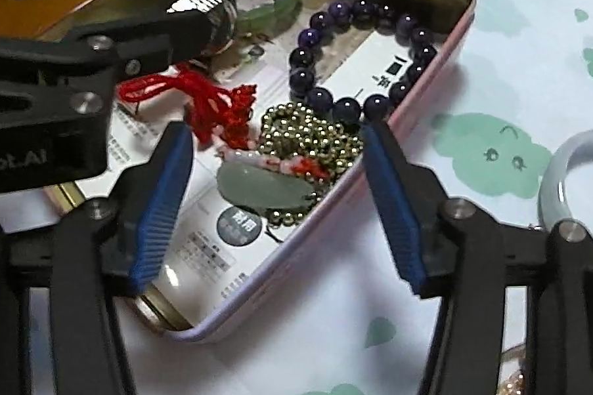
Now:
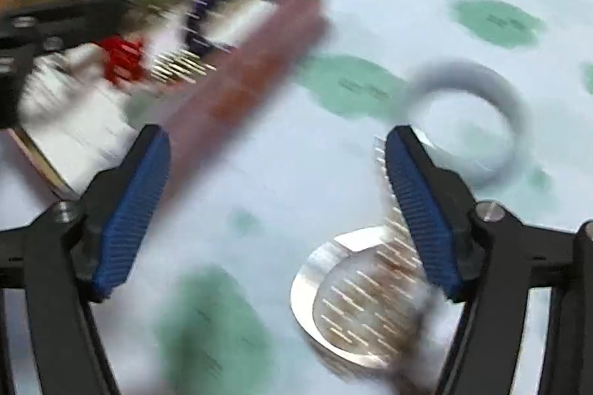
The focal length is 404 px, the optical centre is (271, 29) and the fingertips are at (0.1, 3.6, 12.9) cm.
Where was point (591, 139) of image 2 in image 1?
out of view
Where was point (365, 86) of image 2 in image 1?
[506, 154]
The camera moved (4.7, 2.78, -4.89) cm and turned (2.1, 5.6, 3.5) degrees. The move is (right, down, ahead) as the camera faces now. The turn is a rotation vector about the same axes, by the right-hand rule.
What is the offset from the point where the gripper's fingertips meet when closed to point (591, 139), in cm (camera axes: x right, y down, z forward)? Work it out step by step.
Match in image 1: out of view, so can't triangulate
Depth ≈ 16.4 cm
Right of the camera ≈ 17.6 cm
Down from the camera ≈ 6.1 cm
From the fingertips = (right, down, depth) - fingertips = (17.6, 6.1, 16.4) - (0.1, 3.6, 12.9) = (17.5, 2.5, 3.5) cm
Between the fingers? no
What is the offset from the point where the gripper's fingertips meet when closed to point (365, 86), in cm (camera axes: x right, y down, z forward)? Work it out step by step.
Match in image 1: (506, 154)
Lens distortion: too large to triangulate
Depth ≈ 21.7 cm
Right of the camera ≈ 5.2 cm
Down from the camera ≈ 3.1 cm
From the fingertips = (right, down, depth) - fingertips = (5.2, 3.1, 21.7) - (0.1, 3.6, 12.9) = (5.1, -0.5, 8.8) cm
Between the fingers? no
